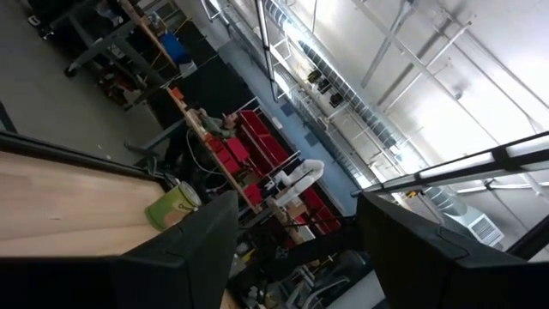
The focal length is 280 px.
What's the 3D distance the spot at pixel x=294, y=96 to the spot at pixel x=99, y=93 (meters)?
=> 3.06
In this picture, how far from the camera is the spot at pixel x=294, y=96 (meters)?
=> 5.11
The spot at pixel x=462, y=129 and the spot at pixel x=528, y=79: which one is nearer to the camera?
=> spot at pixel x=528, y=79
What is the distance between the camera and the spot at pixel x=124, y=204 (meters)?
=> 0.55
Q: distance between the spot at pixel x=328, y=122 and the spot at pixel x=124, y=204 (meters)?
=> 4.58
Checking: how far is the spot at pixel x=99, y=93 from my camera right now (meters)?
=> 3.59
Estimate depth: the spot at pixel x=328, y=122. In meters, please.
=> 4.91
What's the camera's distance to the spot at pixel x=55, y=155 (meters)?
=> 0.44
